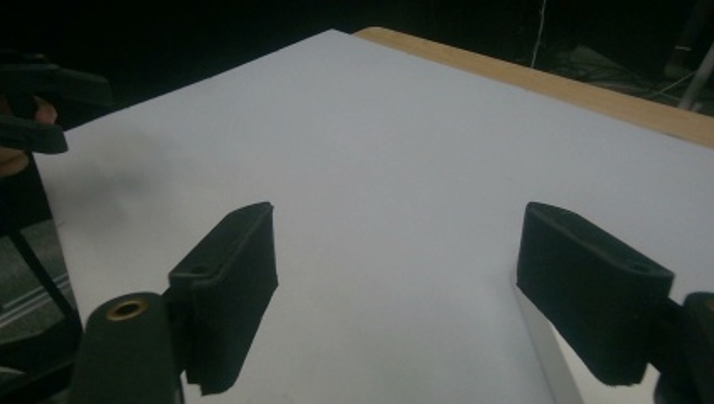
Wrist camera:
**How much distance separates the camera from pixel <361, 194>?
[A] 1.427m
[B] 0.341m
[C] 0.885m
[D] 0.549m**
B

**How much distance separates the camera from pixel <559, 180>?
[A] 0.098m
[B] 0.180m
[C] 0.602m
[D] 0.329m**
D

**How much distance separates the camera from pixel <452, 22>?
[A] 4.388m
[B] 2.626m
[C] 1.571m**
C

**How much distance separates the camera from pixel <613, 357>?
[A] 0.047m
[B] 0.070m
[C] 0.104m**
B

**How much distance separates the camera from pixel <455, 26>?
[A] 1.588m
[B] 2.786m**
A

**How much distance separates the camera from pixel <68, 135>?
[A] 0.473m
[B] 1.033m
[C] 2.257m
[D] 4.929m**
A

